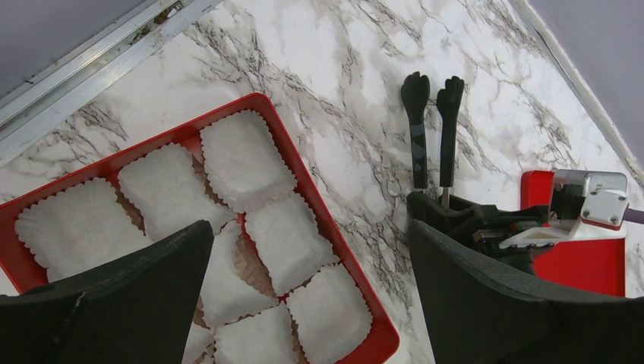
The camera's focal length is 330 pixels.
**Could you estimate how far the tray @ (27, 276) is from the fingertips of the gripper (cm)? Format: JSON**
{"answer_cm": 20.2}

